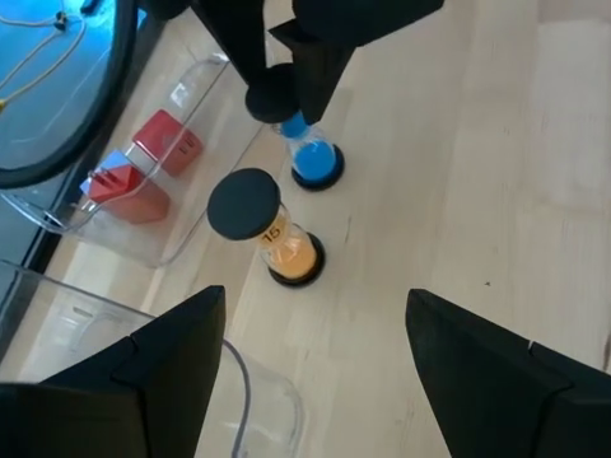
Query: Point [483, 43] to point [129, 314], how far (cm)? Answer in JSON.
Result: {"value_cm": 38.6}
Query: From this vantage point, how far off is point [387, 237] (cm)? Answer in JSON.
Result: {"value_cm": 31.2}
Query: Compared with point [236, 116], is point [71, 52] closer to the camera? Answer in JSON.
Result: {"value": false}
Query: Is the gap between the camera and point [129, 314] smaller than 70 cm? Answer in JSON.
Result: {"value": true}
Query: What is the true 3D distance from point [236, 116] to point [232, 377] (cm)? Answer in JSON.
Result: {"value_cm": 25.6}
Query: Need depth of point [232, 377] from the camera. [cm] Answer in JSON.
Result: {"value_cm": 30.2}
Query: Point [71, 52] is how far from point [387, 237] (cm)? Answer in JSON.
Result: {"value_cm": 271.1}
